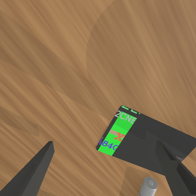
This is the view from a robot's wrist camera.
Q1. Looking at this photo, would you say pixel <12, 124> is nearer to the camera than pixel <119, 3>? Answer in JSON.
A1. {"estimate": false}

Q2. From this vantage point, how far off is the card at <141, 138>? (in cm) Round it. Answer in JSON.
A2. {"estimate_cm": 13}

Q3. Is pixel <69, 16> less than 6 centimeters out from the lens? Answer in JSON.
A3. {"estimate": false}

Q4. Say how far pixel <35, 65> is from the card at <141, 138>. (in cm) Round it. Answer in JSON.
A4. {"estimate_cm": 11}

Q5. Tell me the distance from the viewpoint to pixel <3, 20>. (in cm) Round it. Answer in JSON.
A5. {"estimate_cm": 10}

